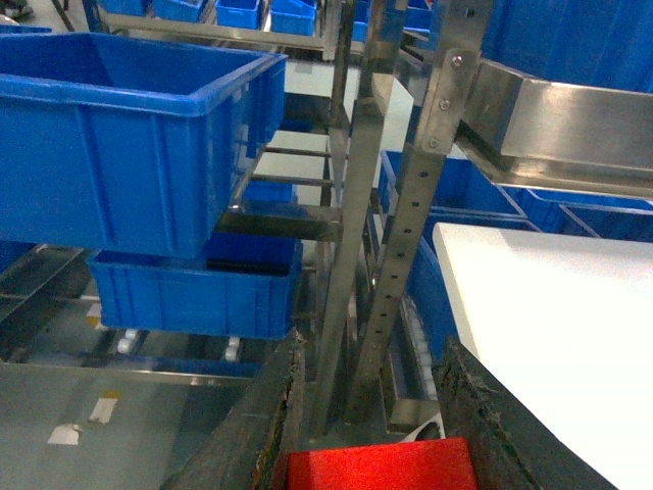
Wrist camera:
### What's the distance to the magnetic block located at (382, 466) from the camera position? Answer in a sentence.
I'd estimate 7.1 cm.

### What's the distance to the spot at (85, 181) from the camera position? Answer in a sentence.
I'd estimate 38.8 cm.

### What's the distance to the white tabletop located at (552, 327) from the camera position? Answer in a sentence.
I'd estimate 39.4 cm.

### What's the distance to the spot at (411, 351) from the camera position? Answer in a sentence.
I'd estimate 84.9 cm.

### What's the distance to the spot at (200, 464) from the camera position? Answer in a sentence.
I'd estimate 6.2 cm.

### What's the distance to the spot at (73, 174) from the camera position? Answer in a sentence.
I'd estimate 38.3 cm.

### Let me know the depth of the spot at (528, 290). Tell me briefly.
Looks like 43.1 cm.

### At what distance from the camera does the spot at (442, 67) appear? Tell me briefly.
Roughly 47.8 cm.

